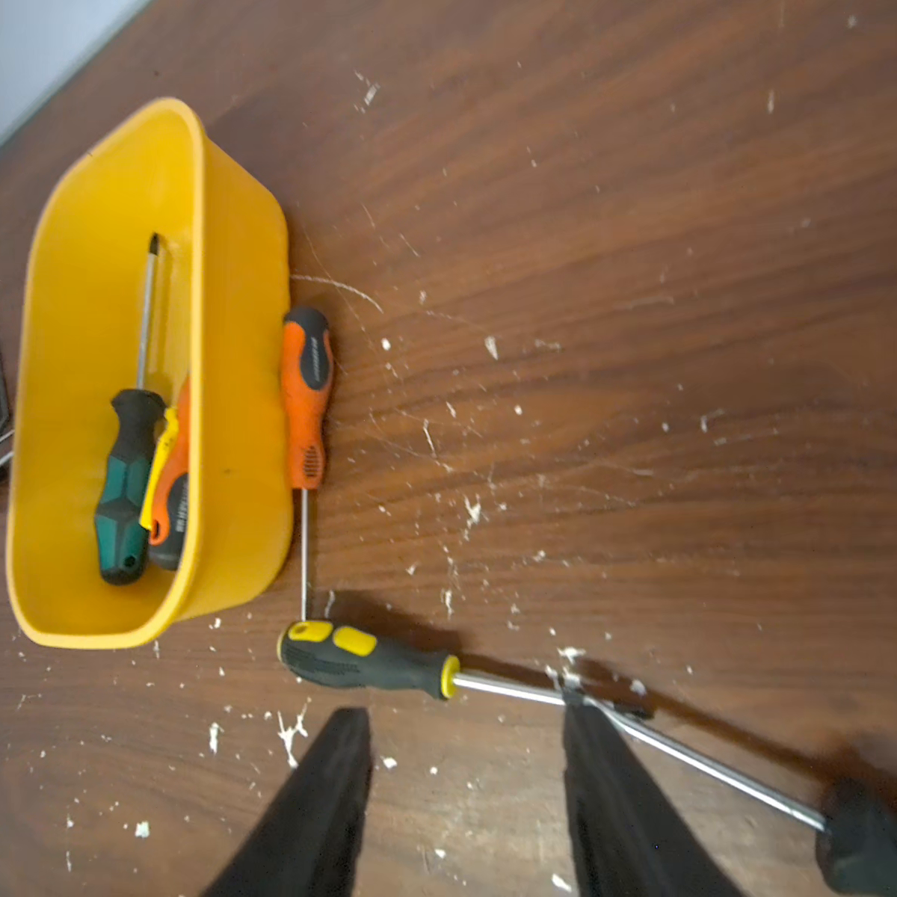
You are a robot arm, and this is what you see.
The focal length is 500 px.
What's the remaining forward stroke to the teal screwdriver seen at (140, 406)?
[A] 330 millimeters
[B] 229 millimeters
B
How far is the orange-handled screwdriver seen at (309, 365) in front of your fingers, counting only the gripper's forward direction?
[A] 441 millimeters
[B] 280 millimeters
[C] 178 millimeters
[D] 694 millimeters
C
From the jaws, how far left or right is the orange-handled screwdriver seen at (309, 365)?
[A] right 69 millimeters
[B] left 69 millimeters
B
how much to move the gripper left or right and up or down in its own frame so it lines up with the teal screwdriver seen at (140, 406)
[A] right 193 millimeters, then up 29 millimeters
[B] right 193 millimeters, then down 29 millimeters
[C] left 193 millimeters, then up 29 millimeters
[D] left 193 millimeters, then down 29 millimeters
D
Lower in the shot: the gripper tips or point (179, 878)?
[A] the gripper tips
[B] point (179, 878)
B
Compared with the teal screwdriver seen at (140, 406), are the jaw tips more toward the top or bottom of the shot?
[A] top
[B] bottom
B
